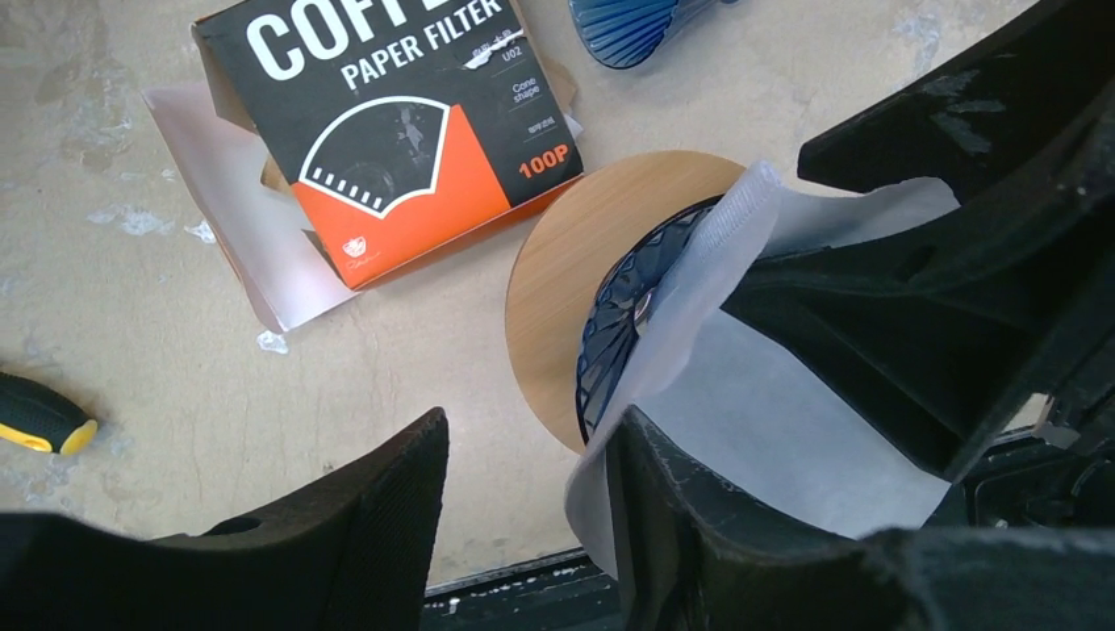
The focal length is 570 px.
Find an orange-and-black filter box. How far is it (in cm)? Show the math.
Location: (392, 88)
Edge pixels: (273, 157), (524, 32)
Apparent span = √((524 - 273)² + (157 - 32)²) = 280 px
Real span ≈ 13.0 cm
Depth = focal length · real span / apparent span = 570 · 13.0 / 280 = 26.5 cm
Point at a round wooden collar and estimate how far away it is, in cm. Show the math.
Location: (625, 197)
Edge pixels: (524, 396), (665, 151)
Apparent span = √((665 - 524)² + (396 - 151)²) = 283 px
Real span ≈ 10.0 cm
Depth = focal length · real span / apparent span = 570 · 10.0 / 283 = 20.1 cm
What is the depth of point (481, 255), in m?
0.331
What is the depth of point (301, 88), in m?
0.256
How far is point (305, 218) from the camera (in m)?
0.283
